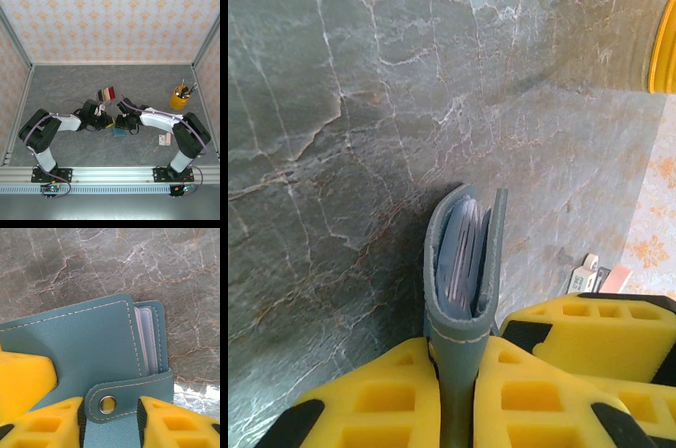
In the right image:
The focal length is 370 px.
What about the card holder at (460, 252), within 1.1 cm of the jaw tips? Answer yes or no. No
